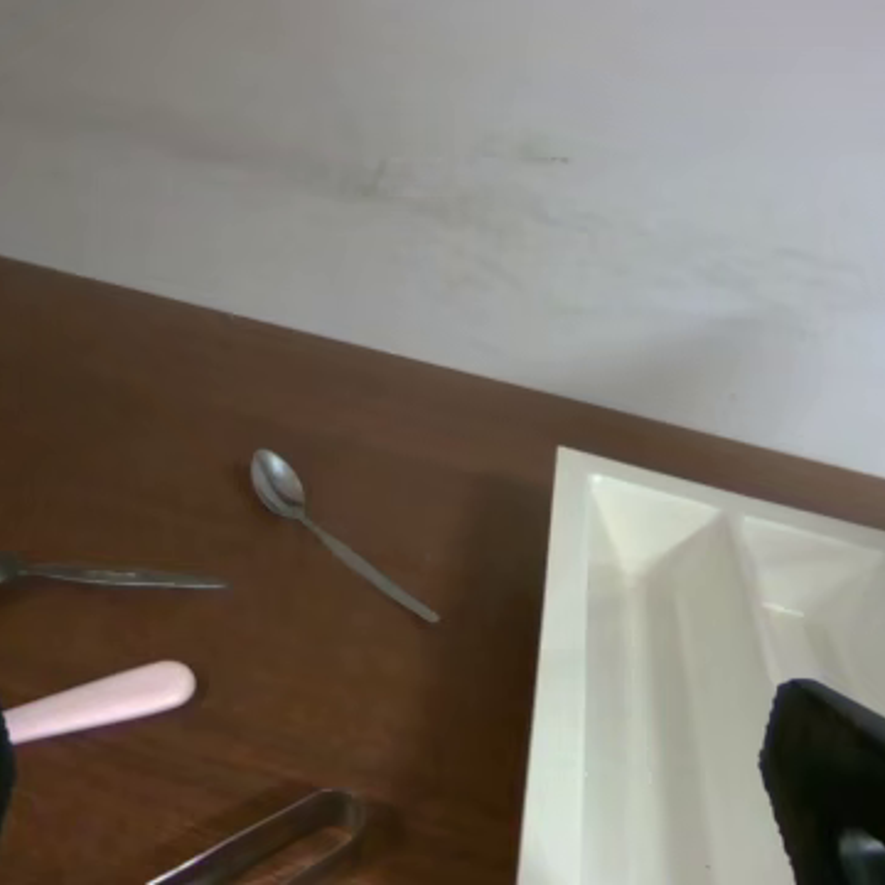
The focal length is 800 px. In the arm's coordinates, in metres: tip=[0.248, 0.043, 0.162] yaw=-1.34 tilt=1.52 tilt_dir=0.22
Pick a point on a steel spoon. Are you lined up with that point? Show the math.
Steel spoon: pixel (279, 487)
Where the gripper would land, going straight down: below the picture
Gap right in the picture ~ -0.032 m
Gap up in the picture ~ 0.303 m
Picture right, in the arm's axes = (cos(yaw), sin(yaw)) = (cos(-1.34), sin(-1.34)) = (0.229, -0.973)
Picture up, in the arm's axes = (-sin(yaw), cos(yaw)) = (0.973, 0.229)
Move = gap right * picture right + gap up * picture up = -0.032 * (0.229, -0.973) + 0.303 * (0.973, 0.229) = (0.287, 0.101) m
Target = tip + move = (0.248, 0.043) + (0.287, 0.101) = (0.535, 0.144) m
Distance to move = sqrt(0.287**2 + 0.101**2) = 0.304 m
Lined up (within 0.02 m)? 0.304 >= 0.02, so no
